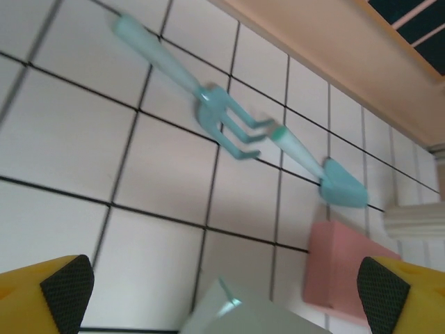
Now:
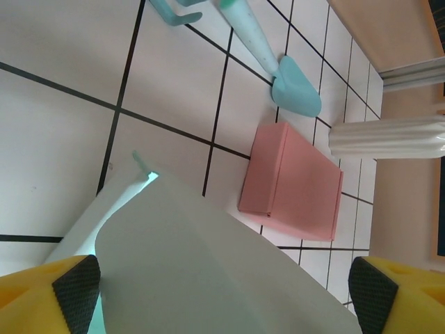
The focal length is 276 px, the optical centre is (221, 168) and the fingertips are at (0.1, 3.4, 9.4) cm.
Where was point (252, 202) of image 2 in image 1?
[315, 295]
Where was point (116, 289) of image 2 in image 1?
out of view
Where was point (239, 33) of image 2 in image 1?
[288, 152]
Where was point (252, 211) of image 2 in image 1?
[315, 303]
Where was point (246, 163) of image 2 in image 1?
[305, 256]
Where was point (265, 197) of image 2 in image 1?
[326, 290]
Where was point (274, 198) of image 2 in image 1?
[335, 291]
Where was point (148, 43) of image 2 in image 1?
[223, 176]
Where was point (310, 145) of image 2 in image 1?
[363, 236]
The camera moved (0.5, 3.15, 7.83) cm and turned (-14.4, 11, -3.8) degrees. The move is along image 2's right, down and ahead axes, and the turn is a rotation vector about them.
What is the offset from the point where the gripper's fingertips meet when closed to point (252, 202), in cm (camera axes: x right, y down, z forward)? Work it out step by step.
Same point in image 1: (315, 295)
Lens distortion: small
Without the rotation = (315, 295) rotated by (14.4, -11, 3.8) degrees = (248, 218)
Shift in y = 218 - 202 = 16 px
Pixels from centre = 218 - 168 = 50 px
Depth = (focal length * move down - pixels from centre * move ahead) / shift = (276 * 3.15 - 50 * 7.83) / 16 = (869.4 - 391.5) / 16 = 477.9 / 16 = 29.9 cm
Right of the camera = (x - centre x) * depth / focal length = (252 - 221) * 29.9 / 276 = 3.4 cm
Down from the camera = (y - centre y) * depth / focal length = (202 - 168) * 29.9 / 276 = 3.7 cm
Offset = (right, down, depth) - fingertips = (3.4, 3.7, 29.9) - (0.1, 3.4, 9.4) = (3.3, 0.3, 20.5) cm
Between the fingers? no
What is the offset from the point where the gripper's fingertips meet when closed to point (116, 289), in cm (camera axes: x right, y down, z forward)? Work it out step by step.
Same point in image 1: out of view, so can't triangulate
Depth ≈ 9.5 cm
Right of the camera = (x - centre x) * depth / focal length = (116 - 221) * 9.5 / 276 = -3.6 cm
Down from the camera = (y - centre y) * depth / focal length = (289 - 168) * 9.5 / 276 = 4.2 cm
Offset = (right, down, depth) - fingertips = (-3.6, 4.2, 9.5) - (0.1, 3.4, 9.4) = (-3.7, 0.8, 0.1) cm
Between the fingers? maybe
